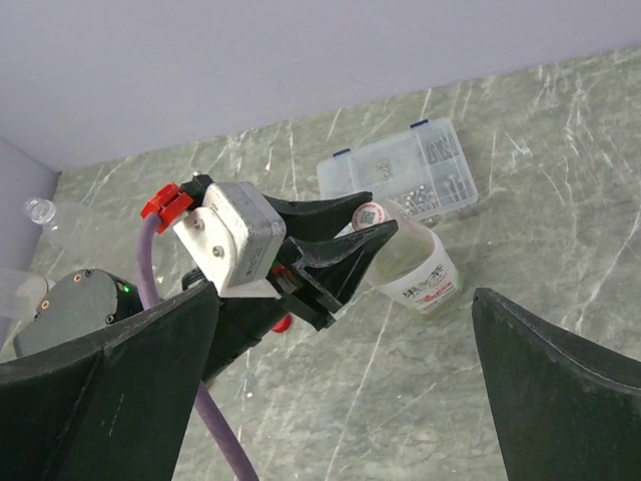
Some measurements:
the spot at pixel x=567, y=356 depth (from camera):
81 mm
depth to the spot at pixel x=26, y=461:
70 mm
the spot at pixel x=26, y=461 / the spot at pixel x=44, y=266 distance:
924 mm
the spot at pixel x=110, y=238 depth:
723 mm
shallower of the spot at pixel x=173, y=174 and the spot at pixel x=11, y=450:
the spot at pixel x=11, y=450
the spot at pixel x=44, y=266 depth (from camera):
864 mm
